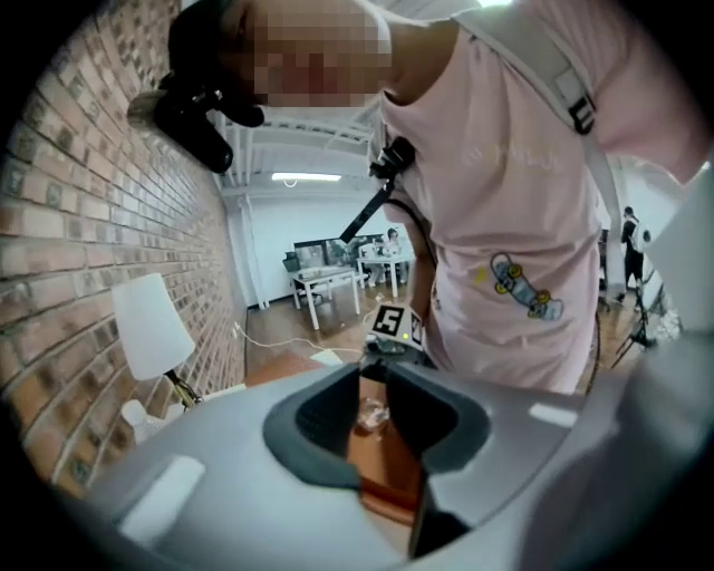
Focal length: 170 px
In this picture, how far from the camera is the surface at [418, 355] in m?
Answer:
0.275m
What distance separates the surface at [387, 337] from the camera in m?
Answer:
0.284m
For the log: distance between the surface at [387, 337] and the surface at [322, 390] in m?
Answer:
0.229m
i need the depth for the surface at [322, 390]
(in m)
Answer:
0.069m
